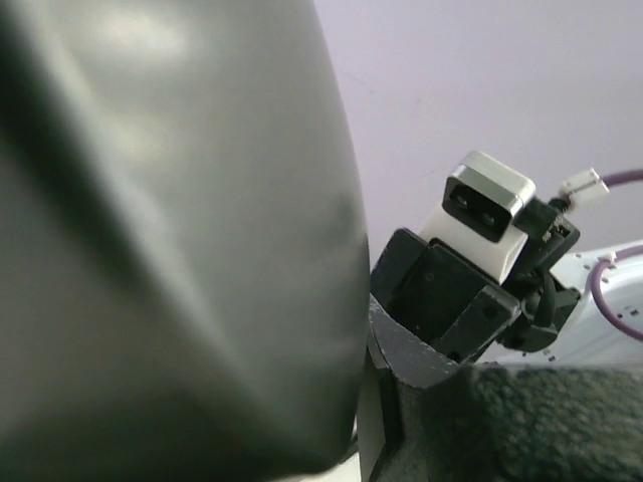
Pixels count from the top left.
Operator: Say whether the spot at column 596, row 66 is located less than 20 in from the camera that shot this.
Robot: No
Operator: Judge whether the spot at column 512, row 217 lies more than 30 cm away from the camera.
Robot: No
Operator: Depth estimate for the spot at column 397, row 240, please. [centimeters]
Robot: About 24.4 cm
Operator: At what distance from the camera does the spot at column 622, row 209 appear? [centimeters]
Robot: About 67.5 cm
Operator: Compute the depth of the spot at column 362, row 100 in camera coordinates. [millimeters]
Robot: About 807 mm
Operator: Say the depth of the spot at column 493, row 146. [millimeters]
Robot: About 736 mm
